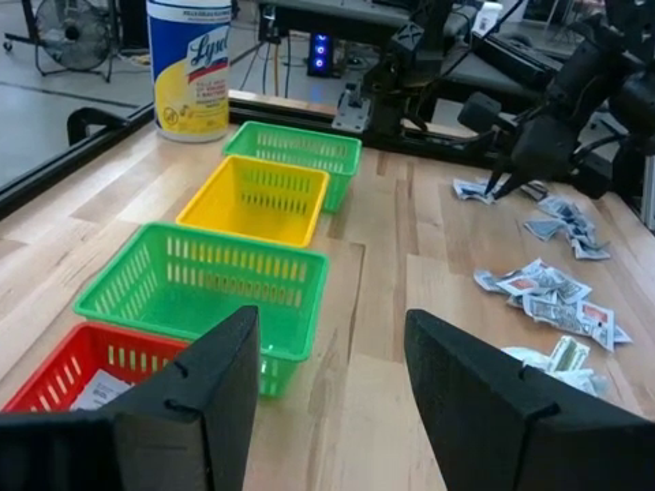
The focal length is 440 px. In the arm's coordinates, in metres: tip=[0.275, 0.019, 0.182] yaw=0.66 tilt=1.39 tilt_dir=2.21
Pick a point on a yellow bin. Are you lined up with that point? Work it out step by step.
Yellow bin: at (258, 199)
Where the gripper would land if lowered straight down: below the picture
Gap right in the picture ≈ -0.038 m
Gap up in the picture ≈ 0.375 m
Picture right, in the arm's axes = (cos(yaw), sin(yaw)) = (cos(0.66), sin(0.66)) = (0.790, 0.613)
Picture up, in the arm's axes = (-sin(yaw), cos(yaw)) = (-0.613, 0.790)
Move = gap right · picture right + gap up · picture up = -0.038 · (0.790, 0.613) + 0.375 · (-0.613, 0.790) = (-0.260, 0.273) m
New position = tip + move = (0.275, 0.019) + (-0.260, 0.273) = (0.015, 0.292) m
Distance to move = √((-0.260)² + 0.273²) = 0.377 m
Lined up (within 0.02 m)? 0.377 ≥ 0.02, so no
